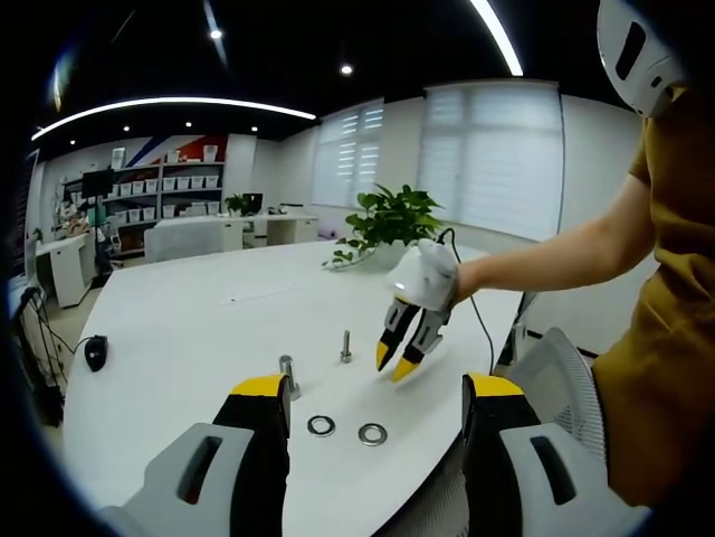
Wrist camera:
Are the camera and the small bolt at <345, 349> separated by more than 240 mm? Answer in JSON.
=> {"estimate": true}
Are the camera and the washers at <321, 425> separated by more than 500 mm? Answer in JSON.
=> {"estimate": false}
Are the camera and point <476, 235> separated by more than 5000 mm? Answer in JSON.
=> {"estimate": false}
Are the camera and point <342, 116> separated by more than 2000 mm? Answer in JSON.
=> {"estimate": true}
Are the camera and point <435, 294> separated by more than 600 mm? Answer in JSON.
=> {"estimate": false}
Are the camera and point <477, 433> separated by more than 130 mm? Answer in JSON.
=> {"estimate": false}
